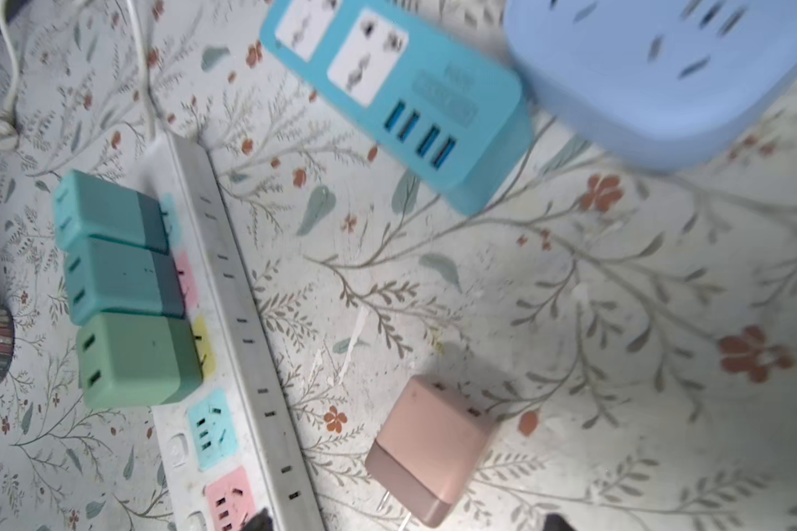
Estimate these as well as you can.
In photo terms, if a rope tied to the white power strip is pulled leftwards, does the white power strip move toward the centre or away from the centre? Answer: away from the centre
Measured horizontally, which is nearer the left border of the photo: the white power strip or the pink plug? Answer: the white power strip
